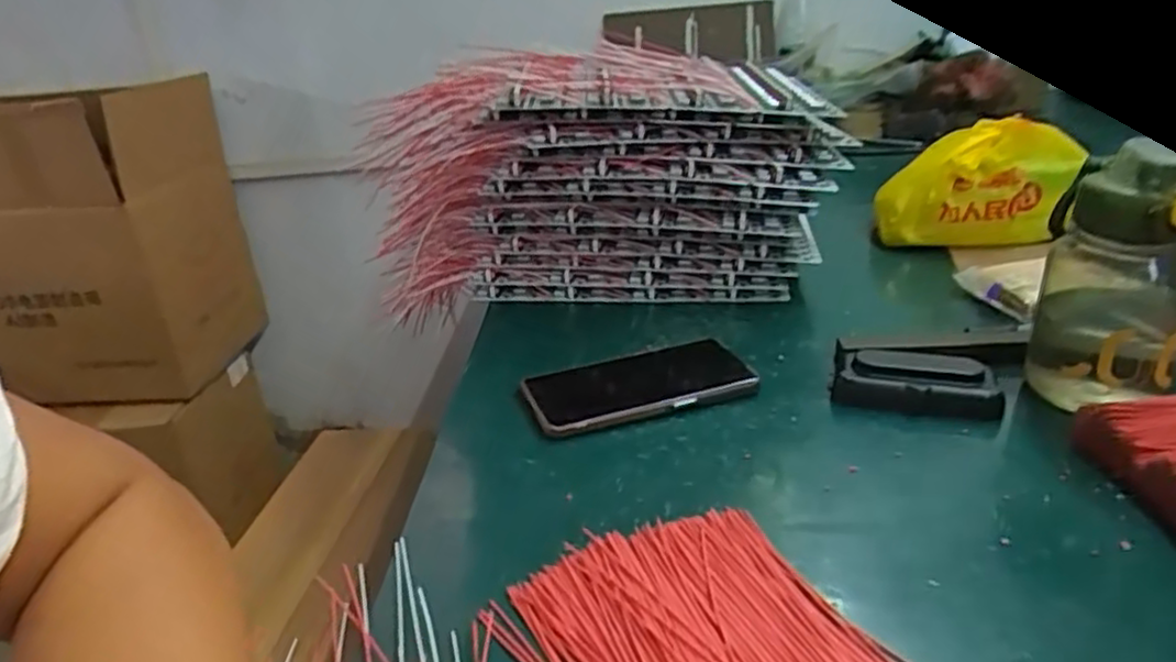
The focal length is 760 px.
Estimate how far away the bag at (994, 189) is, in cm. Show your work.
Edge pixels: (878, 188), (1075, 182)
True span: about 19.5 cm
Apparent span = sqrt((1075 - 878)^2 + (188 - 182)^2) = 197 px
Depth = focal length * true span / apparent span = 760 * 19.5 / 197 = 75.2 cm
